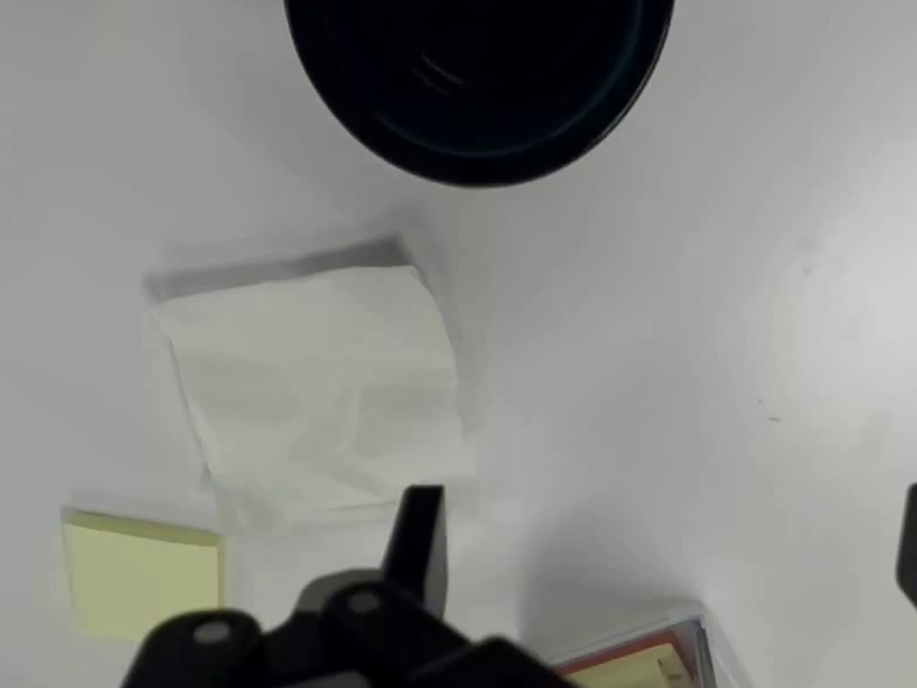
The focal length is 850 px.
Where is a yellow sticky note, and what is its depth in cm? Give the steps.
Position in the image: (143, 578)
Opposite edges: (67, 569), (222, 594)
Span in the image = √((222 - 67)² + (594 - 569)²) = 157 px
Real span ≈ 8.2 cm
Distance from the camera = focal length · real span / span in the image = 850 · 8.2 / 157 = 44.4 cm
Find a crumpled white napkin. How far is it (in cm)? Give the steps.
Position in the image: (317, 380)
Opposite edges: (192, 423), (456, 378)
Span in the image = √((456 - 192)² + (423 - 378)²) = 268 px
Real span ≈ 13.1 cm
Distance from the camera = focal length · real span / span in the image = 850 · 13.1 / 268 = 41.5 cm
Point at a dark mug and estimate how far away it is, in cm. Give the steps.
Position in the image: (480, 170)
Opposite edges: (312, 83), (646, 83)
Span in the image = 646 - 312 = 334 px
Real span ≈ 9.3 cm
Distance from the camera = focal length · real span / span in the image = 850 · 9.3 / 334 = 23.7 cm
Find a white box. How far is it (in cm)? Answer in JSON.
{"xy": [702, 663], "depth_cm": 43.0}
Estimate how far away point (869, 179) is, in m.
0.338
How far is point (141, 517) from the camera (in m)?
0.443
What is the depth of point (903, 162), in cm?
33.4
